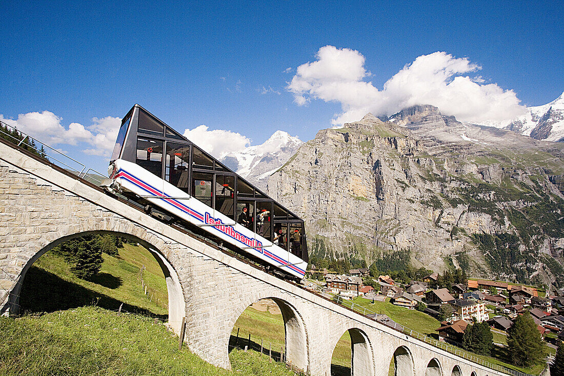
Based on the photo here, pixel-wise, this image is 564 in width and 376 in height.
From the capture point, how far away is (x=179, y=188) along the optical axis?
41.9 ft

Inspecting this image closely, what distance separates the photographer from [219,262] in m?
13.9

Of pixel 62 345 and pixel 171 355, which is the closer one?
pixel 62 345

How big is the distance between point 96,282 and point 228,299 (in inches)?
480

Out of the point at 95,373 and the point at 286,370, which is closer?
the point at 95,373

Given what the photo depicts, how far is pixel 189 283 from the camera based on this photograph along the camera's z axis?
503 inches

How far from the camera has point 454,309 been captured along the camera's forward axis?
79.4m

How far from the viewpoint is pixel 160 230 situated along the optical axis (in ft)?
40.3

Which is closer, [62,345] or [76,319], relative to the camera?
[62,345]

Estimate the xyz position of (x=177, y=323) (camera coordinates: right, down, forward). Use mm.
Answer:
(-5078, 6612, 13289)

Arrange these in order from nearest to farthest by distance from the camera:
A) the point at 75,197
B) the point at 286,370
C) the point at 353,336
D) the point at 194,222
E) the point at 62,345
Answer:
the point at 62,345 < the point at 75,197 < the point at 194,222 < the point at 286,370 < the point at 353,336

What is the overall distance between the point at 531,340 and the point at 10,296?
7011 centimetres

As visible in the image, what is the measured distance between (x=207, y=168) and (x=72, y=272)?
1349 centimetres

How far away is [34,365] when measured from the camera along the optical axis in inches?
286

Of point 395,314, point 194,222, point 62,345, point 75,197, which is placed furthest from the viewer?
point 395,314

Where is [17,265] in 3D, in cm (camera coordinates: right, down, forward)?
(-910, 268, 941)

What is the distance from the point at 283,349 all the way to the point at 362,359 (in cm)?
646

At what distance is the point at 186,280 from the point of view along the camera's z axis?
1272 centimetres

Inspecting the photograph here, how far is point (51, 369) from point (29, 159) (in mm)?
7051

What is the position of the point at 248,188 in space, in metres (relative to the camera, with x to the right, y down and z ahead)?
(-1.85, 0.03, 15.24)

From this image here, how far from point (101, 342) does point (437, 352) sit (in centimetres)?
2846

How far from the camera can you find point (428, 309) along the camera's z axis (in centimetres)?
7931

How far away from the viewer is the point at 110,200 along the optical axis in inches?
442
